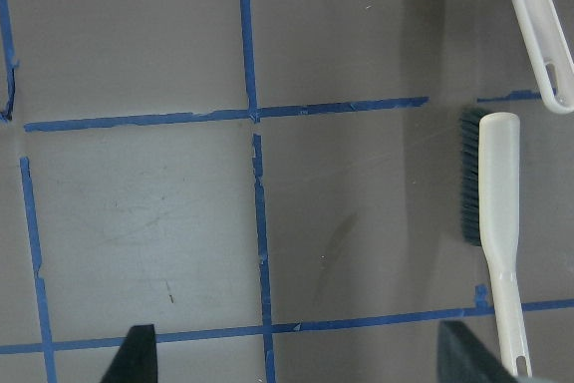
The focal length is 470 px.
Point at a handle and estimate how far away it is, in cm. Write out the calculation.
Position in the image: (510, 326)
Endpoints: (497, 325), (523, 321)
Apparent size = √((523 − 497)² + (325 − 321)²) = 26 px
Actual size ≈ 2.5 cm
Depth = focal length × actual size ÷ apparent size = 470 × 2.5 ÷ 26 = 45.2 cm
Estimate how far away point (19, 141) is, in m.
0.470
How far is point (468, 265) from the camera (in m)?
0.516
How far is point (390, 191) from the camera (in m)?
0.500
